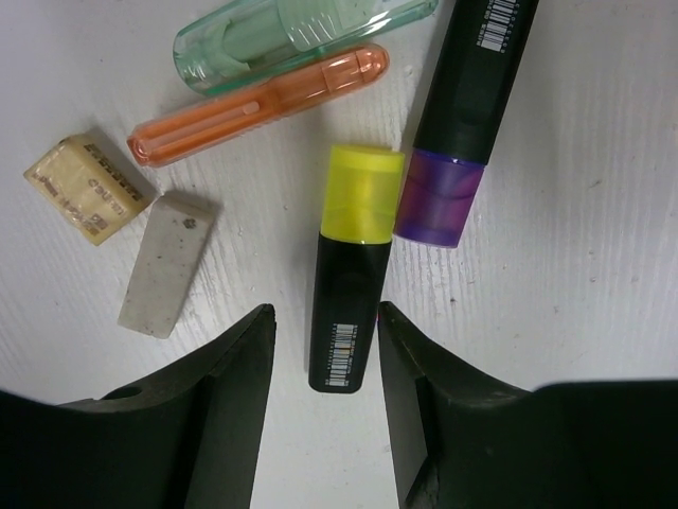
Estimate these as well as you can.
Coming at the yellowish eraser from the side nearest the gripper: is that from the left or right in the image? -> Right
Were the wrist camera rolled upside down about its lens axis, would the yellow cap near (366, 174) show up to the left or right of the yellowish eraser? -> Left
